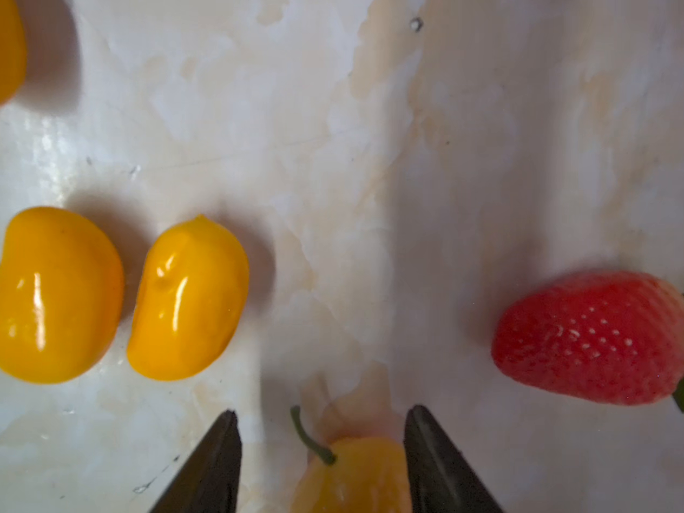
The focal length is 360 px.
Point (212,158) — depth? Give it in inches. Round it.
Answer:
Point (212,158) sits about 4 in away.
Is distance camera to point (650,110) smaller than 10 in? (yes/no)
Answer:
yes
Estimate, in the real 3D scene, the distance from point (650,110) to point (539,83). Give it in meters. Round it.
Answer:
Just about 0.04 m.
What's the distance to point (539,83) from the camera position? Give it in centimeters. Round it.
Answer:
11 cm or so.
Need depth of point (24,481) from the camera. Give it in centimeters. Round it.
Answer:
11 cm or so.
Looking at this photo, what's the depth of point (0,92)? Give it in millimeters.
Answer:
That's 68 mm.
